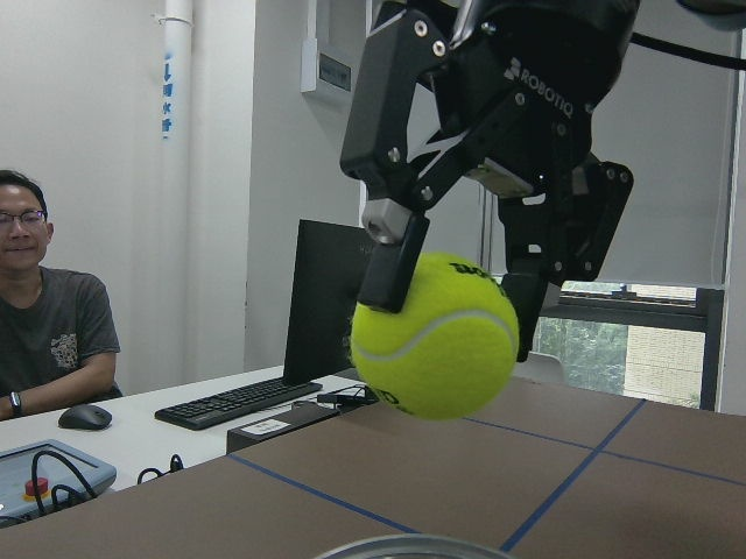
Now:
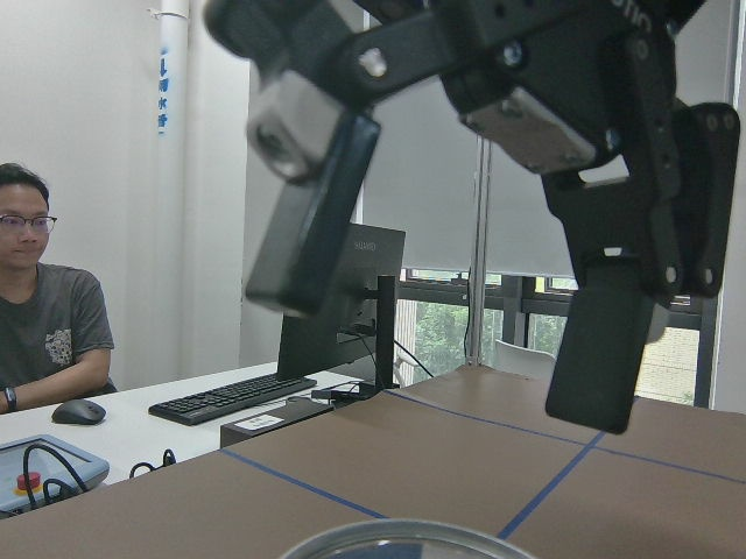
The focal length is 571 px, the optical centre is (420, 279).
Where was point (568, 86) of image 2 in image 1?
moved
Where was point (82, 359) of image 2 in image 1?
[87, 363]
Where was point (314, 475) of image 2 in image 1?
[321, 481]
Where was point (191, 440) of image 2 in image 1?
[198, 445]
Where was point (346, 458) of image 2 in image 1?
[354, 463]
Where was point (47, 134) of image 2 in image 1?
[52, 139]
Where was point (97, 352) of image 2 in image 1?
[103, 356]
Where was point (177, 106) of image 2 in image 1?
[182, 111]
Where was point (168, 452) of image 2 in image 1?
[175, 457]
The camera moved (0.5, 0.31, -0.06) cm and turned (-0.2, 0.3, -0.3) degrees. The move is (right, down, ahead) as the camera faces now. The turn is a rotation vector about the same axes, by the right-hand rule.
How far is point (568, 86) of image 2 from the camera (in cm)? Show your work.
Match in image 1: it moved, so can't triangulate
Depth ≈ 19.0 cm
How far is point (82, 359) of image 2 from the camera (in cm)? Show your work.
Match in image 1: (87, 363)
Lens distortion: small
With the camera's turn undone = (87, 363) rotated by (0.2, -0.3, 0.3) degrees = (83, 359)
Disparity in x = 83 - 82 = 1 px, too small to triangulate
Depth ≈ 164.2 cm
